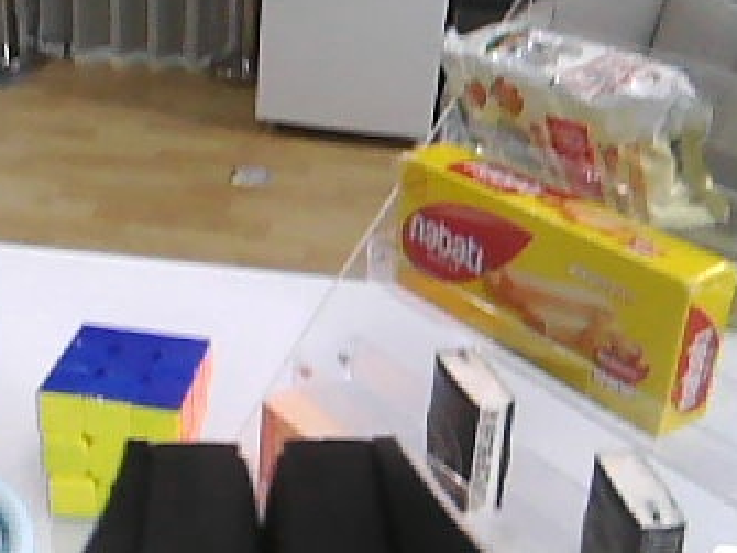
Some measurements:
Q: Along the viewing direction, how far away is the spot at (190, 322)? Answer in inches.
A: Roughly 35.1 inches
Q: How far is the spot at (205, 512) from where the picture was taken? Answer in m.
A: Roughly 0.101 meters
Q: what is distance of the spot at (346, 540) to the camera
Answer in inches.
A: Roughly 4.0 inches
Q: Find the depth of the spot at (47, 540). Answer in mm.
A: Roughly 643 millimeters
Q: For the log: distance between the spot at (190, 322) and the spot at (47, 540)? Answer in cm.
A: Roughly 28.0 centimeters
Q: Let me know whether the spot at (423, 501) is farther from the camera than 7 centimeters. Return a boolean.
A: True
